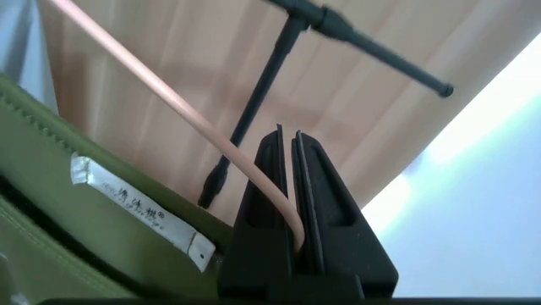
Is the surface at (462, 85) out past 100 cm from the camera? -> No.
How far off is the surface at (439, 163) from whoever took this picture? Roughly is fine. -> 80 cm.
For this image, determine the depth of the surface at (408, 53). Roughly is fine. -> 64 cm.
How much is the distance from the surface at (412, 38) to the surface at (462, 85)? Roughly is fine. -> 21 cm.
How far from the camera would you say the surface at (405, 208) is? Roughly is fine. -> 86 cm.
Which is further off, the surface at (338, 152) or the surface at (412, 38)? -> The surface at (338, 152).
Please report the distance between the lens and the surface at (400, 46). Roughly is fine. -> 63 cm.
